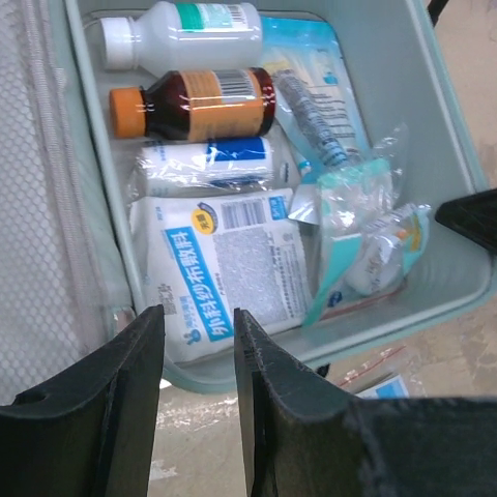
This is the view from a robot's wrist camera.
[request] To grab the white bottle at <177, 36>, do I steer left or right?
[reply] Left
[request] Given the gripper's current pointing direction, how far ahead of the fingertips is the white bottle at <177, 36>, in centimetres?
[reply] 19cm
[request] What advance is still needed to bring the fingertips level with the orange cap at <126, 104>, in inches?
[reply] 6in
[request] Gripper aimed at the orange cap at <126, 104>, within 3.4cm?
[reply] Nope
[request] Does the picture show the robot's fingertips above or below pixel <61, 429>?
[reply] Above
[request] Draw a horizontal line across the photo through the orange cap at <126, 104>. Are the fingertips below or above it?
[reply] Below
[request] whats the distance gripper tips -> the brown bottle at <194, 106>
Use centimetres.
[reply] 14cm
